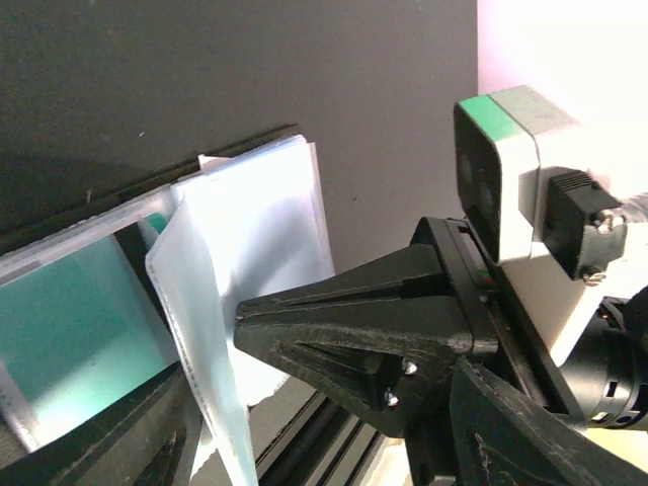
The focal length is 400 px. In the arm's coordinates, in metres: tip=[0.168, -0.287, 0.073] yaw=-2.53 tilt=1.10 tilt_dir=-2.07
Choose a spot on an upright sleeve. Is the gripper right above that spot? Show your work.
Upright sleeve: at (254, 223)
Spot straight below the gripper: (169, 347)
Offset right in the image ≈ 0.038 m
Offset up in the image ≈ 0.040 m
Image right, in the arm's axes = (cos(yaw), sin(yaw)) = (cos(-2.53), sin(-2.53)) = (-0.819, -0.574)
Image up, in the arm's axes = (-sin(yaw), cos(yaw)) = (0.574, -0.819)
Move = offset right * image right + offset up * image up = 0.038 * (-0.819, -0.574) + 0.040 * (0.574, -0.819) = (-0.008, -0.055) m
Goal = tip + move = (0.168, -0.287) + (-0.008, -0.055) = (0.160, -0.342) m
Length of the move = sqrt((-0.008)^2 + (-0.055)^2) = 0.056 m
Lined up (within 0.02 m)? 0.056 >= 0.02, so no
